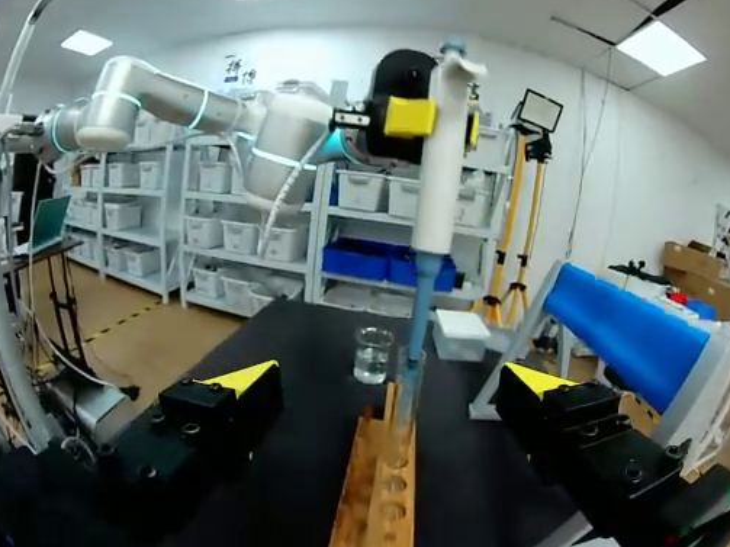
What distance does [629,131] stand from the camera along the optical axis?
1.86 metres

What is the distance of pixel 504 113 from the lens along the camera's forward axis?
6.765 ft

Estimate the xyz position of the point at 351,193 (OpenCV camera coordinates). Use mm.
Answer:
(-84, -488, 1838)

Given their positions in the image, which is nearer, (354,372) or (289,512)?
(289,512)

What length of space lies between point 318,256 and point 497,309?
1.19 m

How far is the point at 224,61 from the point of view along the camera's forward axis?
2.27 m

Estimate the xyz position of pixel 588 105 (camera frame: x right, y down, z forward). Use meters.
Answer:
(1.976, -1.507, 1.887)

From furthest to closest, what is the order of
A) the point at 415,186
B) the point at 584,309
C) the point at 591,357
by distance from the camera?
the point at 591,357 > the point at 415,186 > the point at 584,309

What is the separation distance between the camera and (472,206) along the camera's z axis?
5.676ft

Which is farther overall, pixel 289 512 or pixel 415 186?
pixel 415 186

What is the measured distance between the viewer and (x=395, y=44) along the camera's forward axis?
6.743 ft

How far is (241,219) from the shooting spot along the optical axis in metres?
2.56

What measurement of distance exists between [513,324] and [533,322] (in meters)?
2.27

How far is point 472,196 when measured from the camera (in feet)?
5.57

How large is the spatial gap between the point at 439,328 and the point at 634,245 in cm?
285.5

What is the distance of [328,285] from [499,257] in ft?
4.05

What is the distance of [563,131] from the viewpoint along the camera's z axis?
2.00 meters

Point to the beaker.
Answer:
(372, 356)
